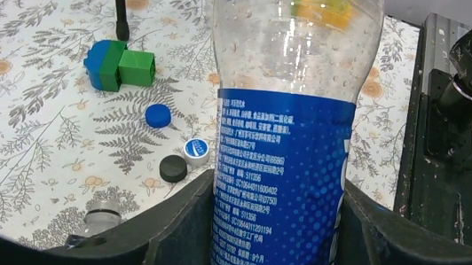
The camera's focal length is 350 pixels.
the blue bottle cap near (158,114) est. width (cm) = 2.9
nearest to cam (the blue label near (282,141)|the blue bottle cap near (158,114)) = blue label
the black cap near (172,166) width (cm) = 2.8
